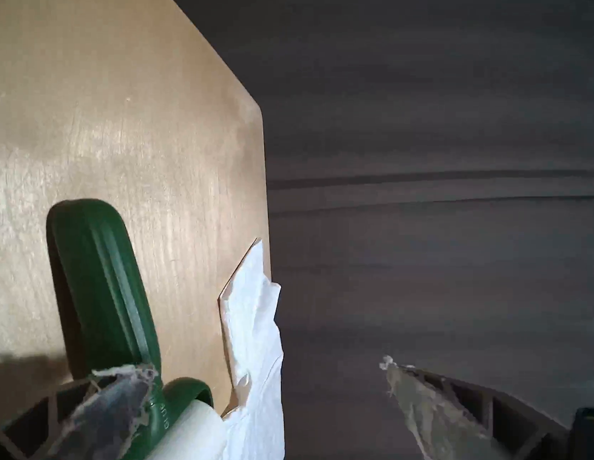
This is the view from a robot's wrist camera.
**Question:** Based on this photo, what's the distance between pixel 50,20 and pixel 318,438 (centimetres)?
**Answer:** 128.5

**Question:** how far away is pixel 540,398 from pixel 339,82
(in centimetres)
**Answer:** 120.3

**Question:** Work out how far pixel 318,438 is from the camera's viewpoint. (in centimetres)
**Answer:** 110.9

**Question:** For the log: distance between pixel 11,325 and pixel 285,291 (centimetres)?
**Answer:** 101.3

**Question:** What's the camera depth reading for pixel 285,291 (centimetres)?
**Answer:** 110.6

